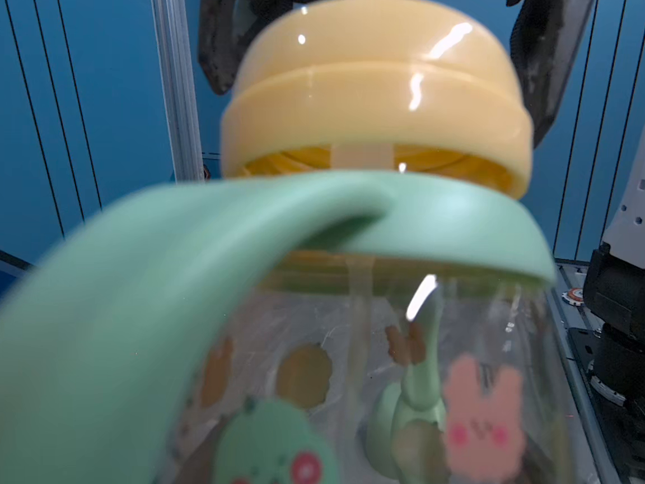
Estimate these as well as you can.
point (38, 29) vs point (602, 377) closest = point (602, 377)
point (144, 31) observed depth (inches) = 28.8
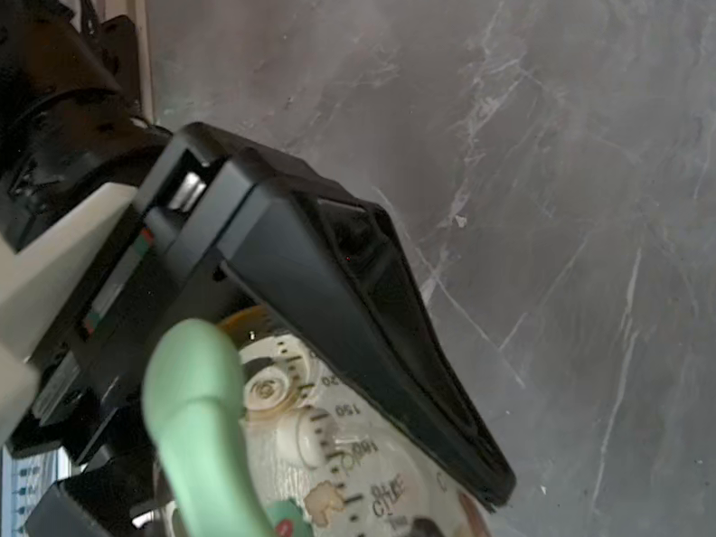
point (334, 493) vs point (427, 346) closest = point (334, 493)
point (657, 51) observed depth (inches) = 14.2
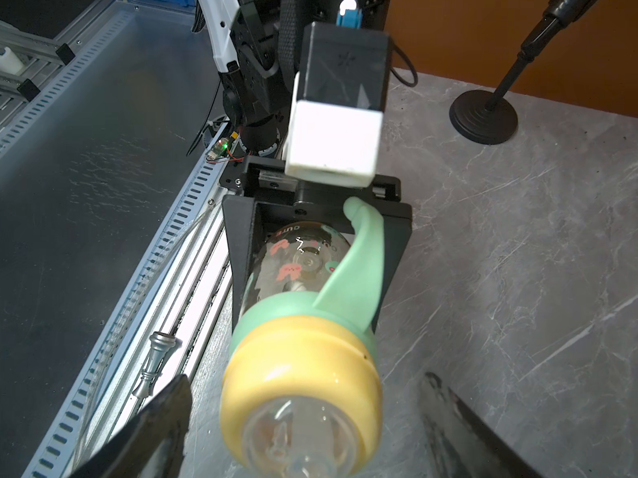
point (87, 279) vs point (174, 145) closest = point (87, 279)
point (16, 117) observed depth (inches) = 18.6
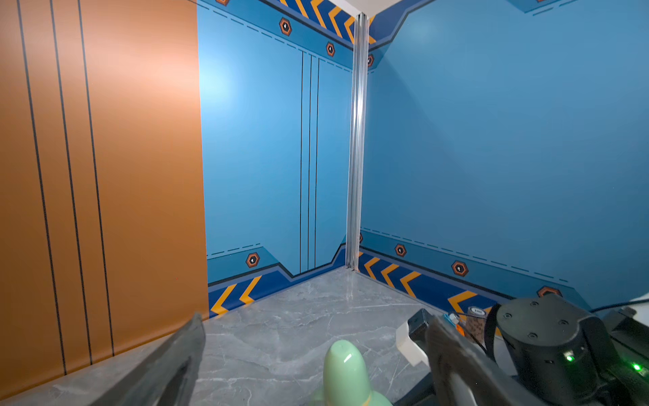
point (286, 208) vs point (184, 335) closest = point (184, 335)
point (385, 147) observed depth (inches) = 33.7
